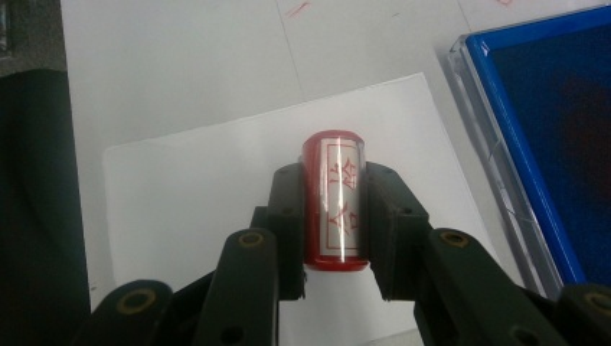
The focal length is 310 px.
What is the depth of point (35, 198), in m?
0.216
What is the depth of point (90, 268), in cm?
13.0
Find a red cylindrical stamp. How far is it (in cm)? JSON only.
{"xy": [333, 154], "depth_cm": 9.4}
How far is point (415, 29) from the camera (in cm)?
15.8
